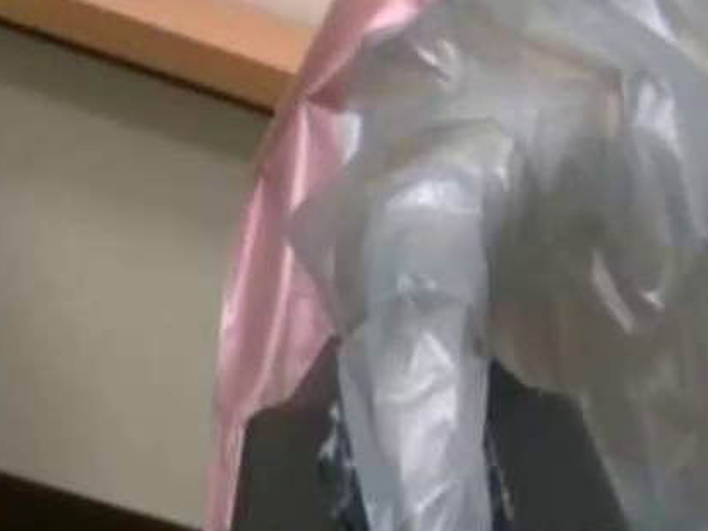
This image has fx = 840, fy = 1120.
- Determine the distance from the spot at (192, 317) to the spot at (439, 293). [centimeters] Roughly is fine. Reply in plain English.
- approx 26 cm
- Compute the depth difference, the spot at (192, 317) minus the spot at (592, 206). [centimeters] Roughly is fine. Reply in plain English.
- Something like 21 cm.
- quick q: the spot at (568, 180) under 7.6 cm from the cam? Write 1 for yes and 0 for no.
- 0
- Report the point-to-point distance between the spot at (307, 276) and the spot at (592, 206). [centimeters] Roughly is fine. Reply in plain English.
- Estimated: 6 cm.
